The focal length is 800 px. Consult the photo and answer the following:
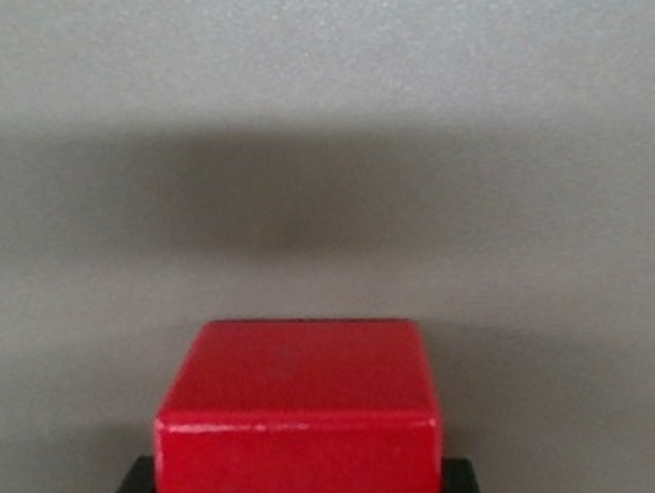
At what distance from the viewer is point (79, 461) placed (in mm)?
191

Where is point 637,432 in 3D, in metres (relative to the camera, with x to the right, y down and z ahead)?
(0.074, 0.044, 0.189)

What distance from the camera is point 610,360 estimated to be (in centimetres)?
18.5

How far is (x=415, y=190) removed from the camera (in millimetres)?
175

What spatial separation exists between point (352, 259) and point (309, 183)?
20 mm

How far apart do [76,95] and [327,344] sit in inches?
2.97

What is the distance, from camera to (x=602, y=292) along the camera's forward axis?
0.594 ft

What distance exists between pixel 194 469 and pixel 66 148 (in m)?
0.077

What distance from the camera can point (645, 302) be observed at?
182 mm

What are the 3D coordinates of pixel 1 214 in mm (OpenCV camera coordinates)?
(-72, -7, 177)

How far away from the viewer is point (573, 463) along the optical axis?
0.191 metres

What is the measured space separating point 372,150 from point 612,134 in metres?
0.053

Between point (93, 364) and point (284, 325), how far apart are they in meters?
0.046

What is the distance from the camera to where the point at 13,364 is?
0.608 ft

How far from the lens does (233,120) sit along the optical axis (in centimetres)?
17.2

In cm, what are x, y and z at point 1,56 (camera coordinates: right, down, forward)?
(-6.9, -4.1, 16.9)

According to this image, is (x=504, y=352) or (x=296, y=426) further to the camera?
(x=504, y=352)

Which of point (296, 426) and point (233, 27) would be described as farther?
point (233, 27)

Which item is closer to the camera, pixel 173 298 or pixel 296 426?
pixel 296 426

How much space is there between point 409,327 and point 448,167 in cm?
3.6

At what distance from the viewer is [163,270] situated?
0.590 ft
